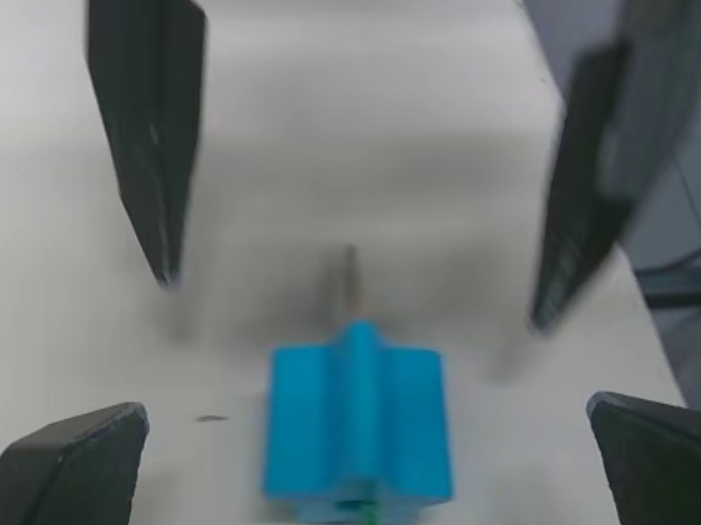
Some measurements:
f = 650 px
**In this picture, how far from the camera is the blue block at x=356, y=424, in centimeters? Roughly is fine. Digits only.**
11

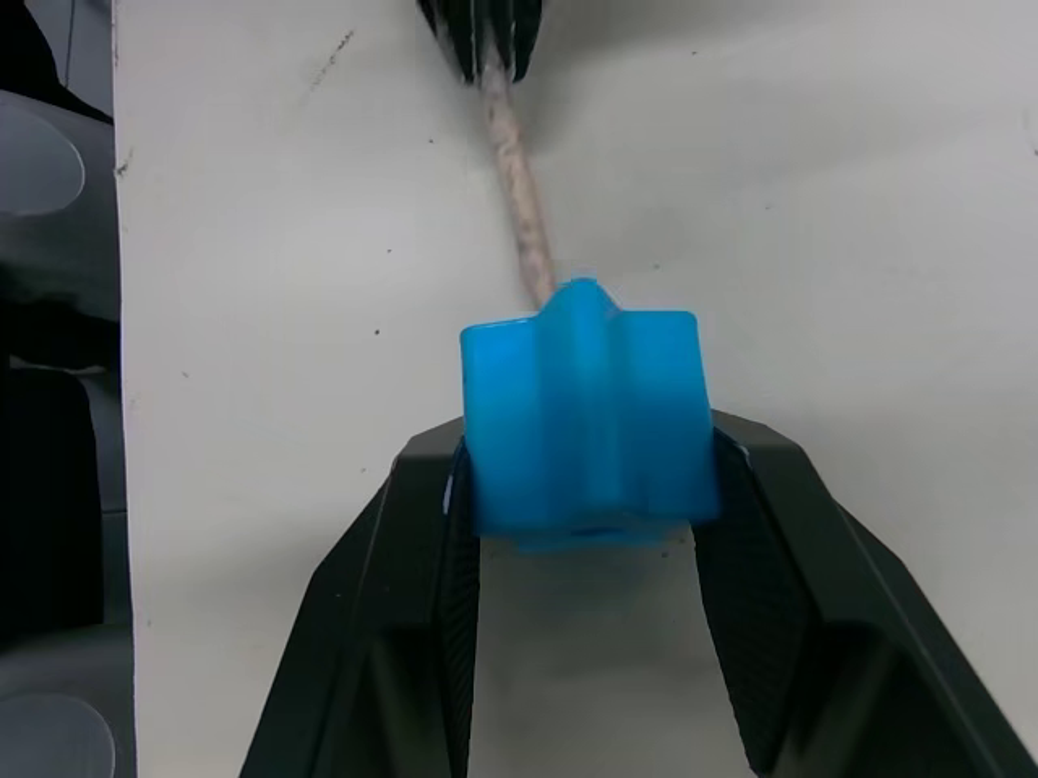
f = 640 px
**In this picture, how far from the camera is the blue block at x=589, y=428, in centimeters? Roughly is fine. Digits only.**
7

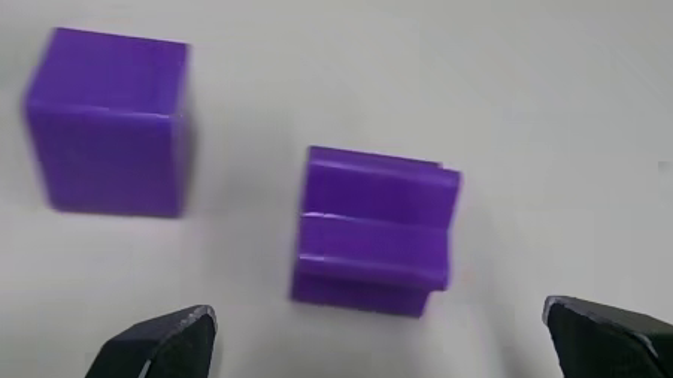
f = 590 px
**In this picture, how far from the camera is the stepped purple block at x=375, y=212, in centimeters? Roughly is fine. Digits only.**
12

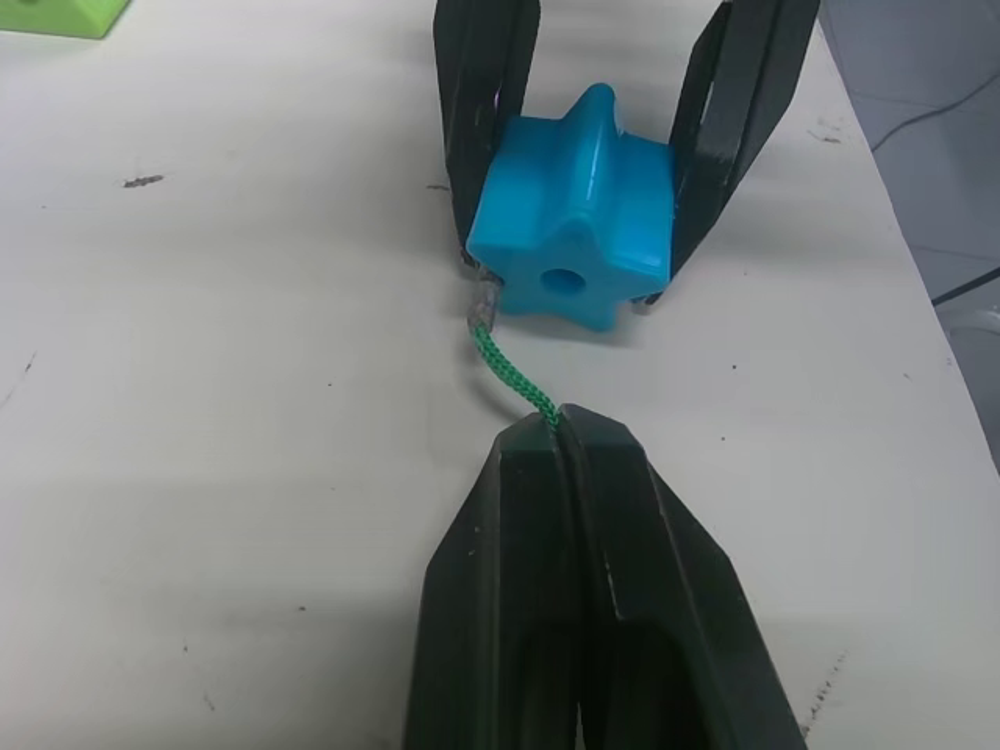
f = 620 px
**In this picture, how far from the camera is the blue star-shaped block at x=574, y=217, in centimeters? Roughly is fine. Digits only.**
9

